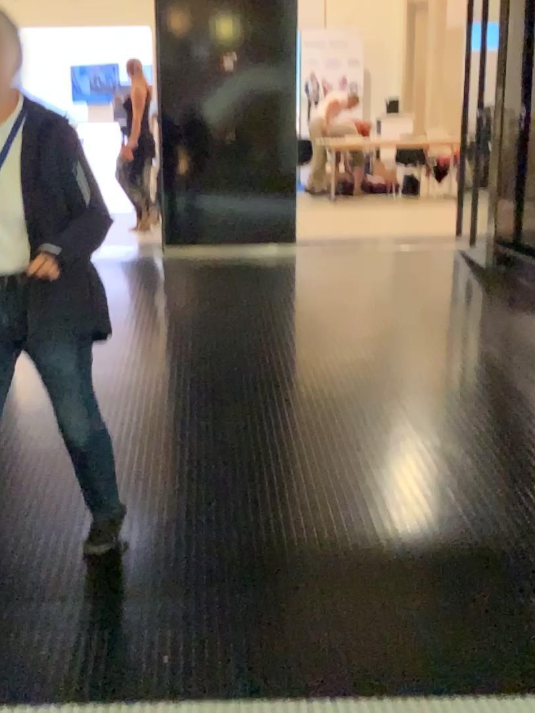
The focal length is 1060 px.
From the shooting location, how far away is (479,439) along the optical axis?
4.39 metres

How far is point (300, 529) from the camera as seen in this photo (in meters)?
3.68

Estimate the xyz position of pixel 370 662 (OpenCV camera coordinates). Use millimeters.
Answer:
(279, 834, 2863)

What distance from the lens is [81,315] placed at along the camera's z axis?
2959 mm

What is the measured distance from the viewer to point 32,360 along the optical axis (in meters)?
3.13

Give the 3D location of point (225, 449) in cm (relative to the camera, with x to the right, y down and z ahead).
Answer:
(-17, 38, 435)

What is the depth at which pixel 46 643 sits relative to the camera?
296 cm

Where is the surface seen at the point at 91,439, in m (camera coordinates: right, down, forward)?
(-0.55, 0.26, 3.29)

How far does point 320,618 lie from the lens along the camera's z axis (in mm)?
3100

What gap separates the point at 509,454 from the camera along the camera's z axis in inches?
166

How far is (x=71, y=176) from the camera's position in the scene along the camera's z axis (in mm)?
2788

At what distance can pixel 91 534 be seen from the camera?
3451 mm
